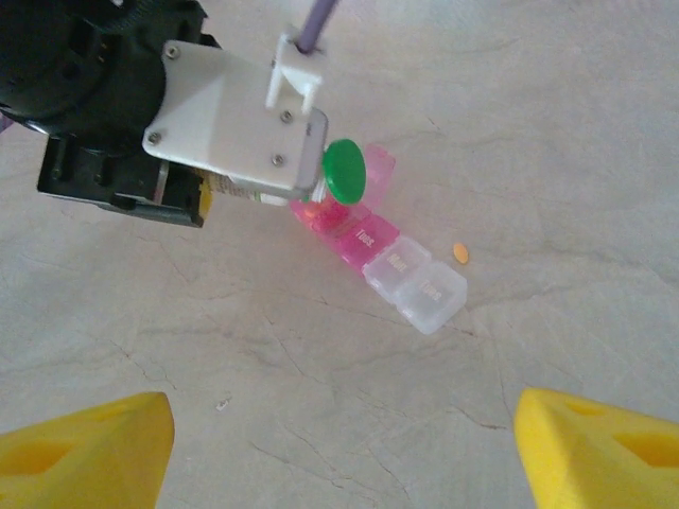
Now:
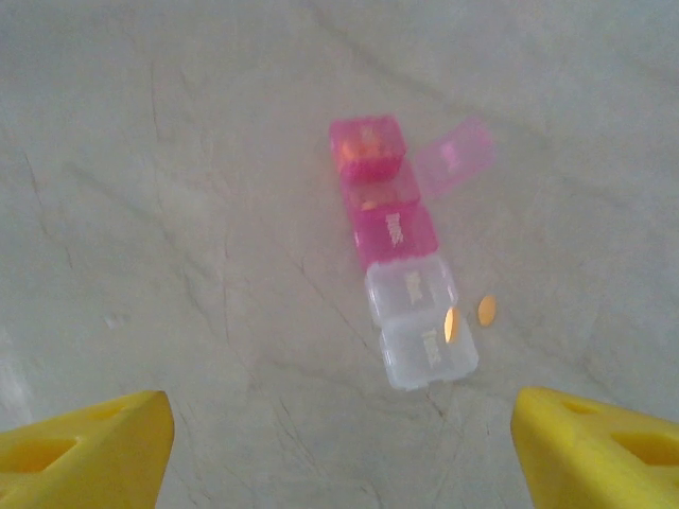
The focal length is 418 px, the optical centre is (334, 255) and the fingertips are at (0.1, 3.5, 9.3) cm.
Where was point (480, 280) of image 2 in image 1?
[444, 238]
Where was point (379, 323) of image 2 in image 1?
[391, 300]
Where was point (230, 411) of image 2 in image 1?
[330, 416]
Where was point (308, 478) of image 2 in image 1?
[407, 427]
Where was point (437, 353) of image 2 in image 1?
[437, 292]
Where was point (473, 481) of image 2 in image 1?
[521, 363]
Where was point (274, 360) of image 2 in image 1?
[339, 367]
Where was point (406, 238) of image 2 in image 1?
[375, 238]
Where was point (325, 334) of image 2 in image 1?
[363, 331]
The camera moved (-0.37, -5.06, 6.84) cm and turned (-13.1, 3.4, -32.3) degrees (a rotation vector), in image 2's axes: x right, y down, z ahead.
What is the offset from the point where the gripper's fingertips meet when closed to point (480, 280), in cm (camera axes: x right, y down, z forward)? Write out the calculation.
Same point in image 1: (444, 238)
Lens distortion: small
With the camera's turn undone = (444, 238) rotated by (13.1, -3.4, 32.3) degrees = (439, 202)
Parallax in y = 202 − 280 = -78 px
Pixels from centre = 202 − 255 = -53 px
Depth = (focal length × move down − pixels from centre × move ahead) / parallax = (418 × (-5.06) − (-53) × 6.84) / (-78) = (-2115.08 − (-362.52)) / (-78) = -1752.56 / (-78) = 22.5 cm
Right of the camera = (x − centre x) × depth / focal length = (480 − 334) × 22.5 / 418 = 7.9 cm
Down from the camera = (y − centre y) × depth / focal length = (280 − 255) × 22.5 / 418 = 1.3 cm
From the fingertips = (right, down, depth) − fingertips = (7.9, 1.3, 22.5) − (0.1, 3.5, 9.3) = (7.8, -2.2, 13.2) cm
Between the fingers? no
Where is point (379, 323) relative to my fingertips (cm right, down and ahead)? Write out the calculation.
Same point in image 1: (391, 300)
Lens distortion: small
With the camera's turn undone = (391, 300) rotated by (13.1, -3.4, 32.3) degrees = (361, 226)
Parallax in y = 226 − 323 = -97 px
Pixels from centre = 226 − 255 = -29 px
Depth = (focal length × move down − pixels from centre × move ahead) / parallax = (418 × (-5.06) − (-29) × 6.84) / (-97) = (-2115.08 − (-198.36)) / (-97) = -1916.72 / (-97) = 19.8 cm
Right of the camera = (x − centre x) × depth / focal length = (379 − 334) × 19.8 / 418 = 2.1 cm
Down from the camera = (y − centre y) × depth / focal length = (323 − 255) × 19.8 / 418 = 3.2 cm
From the fingertips = (right, down, depth) − fingertips = (2.1, 3.2, 19.8) − (0.1, 3.5, 9.3) = (2.0, -0.3, 10.5) cm
Between the fingers? no
